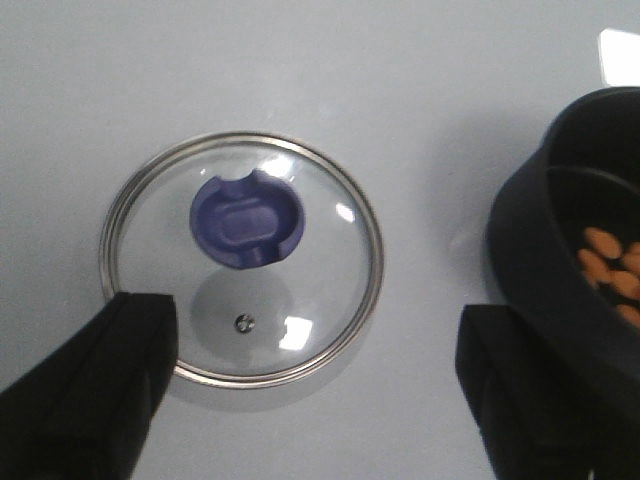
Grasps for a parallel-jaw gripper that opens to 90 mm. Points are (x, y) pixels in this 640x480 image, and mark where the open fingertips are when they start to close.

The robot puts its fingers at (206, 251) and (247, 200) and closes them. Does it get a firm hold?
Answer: No

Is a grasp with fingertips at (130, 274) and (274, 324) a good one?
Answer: No

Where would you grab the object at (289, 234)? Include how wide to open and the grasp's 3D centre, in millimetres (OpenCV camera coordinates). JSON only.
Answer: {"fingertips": [[174, 239], [318, 234]], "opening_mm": 83, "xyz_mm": [-43, 11, 287]}

